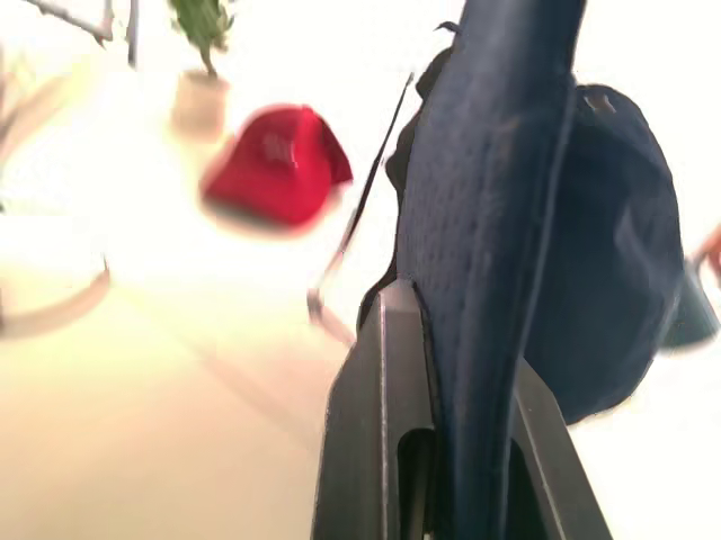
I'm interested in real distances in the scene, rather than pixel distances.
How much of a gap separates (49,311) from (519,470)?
391 mm

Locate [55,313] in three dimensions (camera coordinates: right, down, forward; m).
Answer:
(-0.237, 0.034, 0.350)

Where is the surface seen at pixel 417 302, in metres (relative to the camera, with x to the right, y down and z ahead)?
(0.011, 0.006, 0.080)

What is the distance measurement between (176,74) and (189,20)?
3.98 inches

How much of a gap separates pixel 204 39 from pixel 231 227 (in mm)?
334

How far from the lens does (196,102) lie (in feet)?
2.389

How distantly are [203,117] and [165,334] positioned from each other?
0.499 m

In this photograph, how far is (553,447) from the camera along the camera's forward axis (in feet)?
0.204

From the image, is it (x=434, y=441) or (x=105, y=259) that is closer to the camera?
(x=434, y=441)

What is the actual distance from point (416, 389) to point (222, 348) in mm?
339

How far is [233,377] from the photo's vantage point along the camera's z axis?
1.160ft

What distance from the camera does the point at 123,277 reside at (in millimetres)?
408

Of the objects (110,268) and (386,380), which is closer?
(386,380)

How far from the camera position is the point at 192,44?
0.669 metres

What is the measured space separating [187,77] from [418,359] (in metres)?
0.772

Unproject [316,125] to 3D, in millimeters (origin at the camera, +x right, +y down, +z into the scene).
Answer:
(-56, -208, 641)

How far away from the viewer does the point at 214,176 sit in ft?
2.021

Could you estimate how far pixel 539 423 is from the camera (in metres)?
0.064

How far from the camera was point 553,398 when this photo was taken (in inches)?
2.67

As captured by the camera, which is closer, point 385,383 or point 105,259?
point 385,383

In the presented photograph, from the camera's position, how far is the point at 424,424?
0.060 meters
